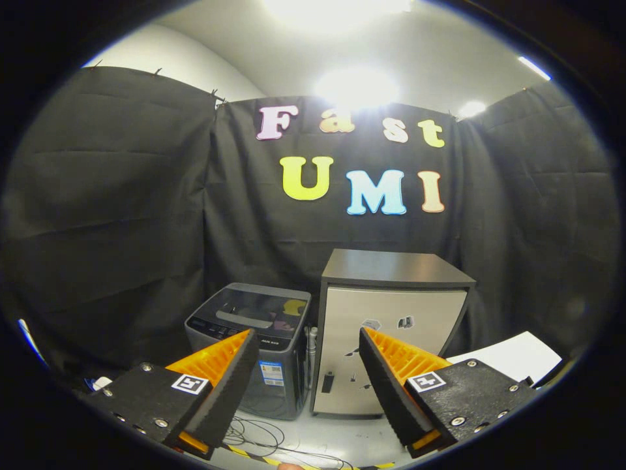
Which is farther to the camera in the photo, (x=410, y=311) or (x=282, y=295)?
(x=282, y=295)

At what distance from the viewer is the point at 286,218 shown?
49.20 inches

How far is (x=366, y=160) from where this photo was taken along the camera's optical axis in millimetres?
1219

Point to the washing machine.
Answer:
[254,352]

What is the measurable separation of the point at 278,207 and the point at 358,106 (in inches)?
39.13

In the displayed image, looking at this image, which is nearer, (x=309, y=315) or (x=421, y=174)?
(x=309, y=315)

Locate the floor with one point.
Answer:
[339, 434]

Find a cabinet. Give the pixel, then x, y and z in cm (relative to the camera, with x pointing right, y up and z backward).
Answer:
(388, 326), at (19.1, -26.3, -46.9)

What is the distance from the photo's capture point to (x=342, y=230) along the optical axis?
1.252 meters

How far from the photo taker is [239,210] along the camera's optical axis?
1191 millimetres

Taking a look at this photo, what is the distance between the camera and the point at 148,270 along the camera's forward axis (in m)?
0.786

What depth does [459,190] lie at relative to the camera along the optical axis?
115.8cm

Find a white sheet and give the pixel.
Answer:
[515, 356]

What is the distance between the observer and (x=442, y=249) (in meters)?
1.193

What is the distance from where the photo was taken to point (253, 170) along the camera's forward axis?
1.189 m

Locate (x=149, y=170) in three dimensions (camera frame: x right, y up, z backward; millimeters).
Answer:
(-760, 356, -737)

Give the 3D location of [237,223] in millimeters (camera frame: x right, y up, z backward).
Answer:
(-444, 80, -1195)

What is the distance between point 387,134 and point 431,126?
40.1 cm

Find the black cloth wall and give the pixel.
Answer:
(117, 215)

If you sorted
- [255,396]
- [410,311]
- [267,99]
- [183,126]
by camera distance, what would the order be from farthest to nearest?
[267,99], [183,126], [255,396], [410,311]

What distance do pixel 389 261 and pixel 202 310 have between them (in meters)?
0.648

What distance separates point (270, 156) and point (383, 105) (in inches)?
36.18
